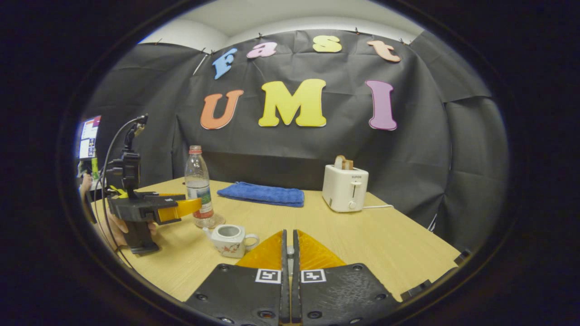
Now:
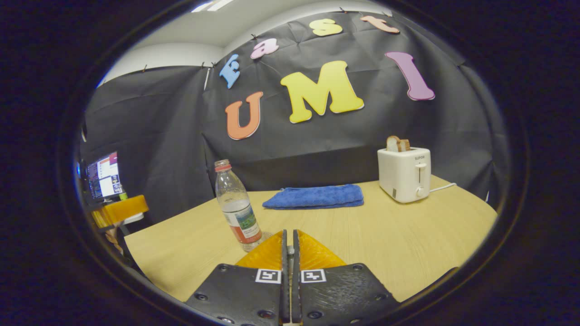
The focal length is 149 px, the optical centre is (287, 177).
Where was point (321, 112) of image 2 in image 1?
[287, 122]
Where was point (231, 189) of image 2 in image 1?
[197, 171]
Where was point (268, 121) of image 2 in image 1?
[239, 118]
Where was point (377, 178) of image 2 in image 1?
[321, 189]
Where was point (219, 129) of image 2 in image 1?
[193, 115]
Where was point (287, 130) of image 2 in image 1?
[254, 131]
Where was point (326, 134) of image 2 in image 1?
[286, 141]
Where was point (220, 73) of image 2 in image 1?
[213, 62]
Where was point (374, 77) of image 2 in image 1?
[345, 101]
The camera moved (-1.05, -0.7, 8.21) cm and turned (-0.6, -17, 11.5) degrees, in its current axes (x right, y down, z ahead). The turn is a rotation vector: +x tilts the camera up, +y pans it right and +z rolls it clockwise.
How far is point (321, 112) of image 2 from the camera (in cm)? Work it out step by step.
In image 1: (287, 122)
Lens distortion: too large to triangulate
Depth ≈ 64.8 cm
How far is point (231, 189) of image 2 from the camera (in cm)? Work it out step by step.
In image 1: (197, 171)
Lens distortion: too large to triangulate
Depth ≈ 24.4 cm
